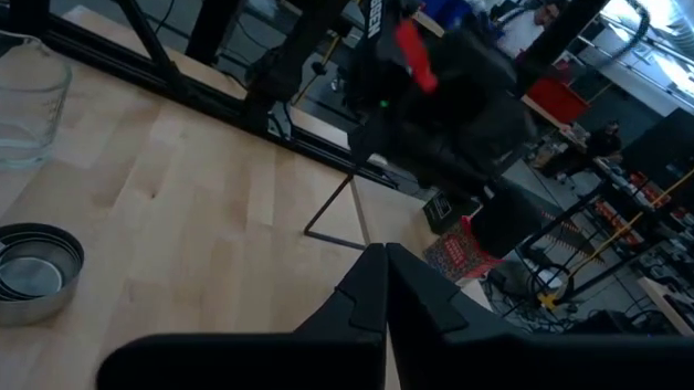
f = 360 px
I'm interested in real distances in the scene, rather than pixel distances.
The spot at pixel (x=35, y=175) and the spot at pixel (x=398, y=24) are 46 cm apart.
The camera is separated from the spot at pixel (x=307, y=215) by 66 cm.
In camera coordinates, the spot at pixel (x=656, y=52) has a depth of 469 cm.
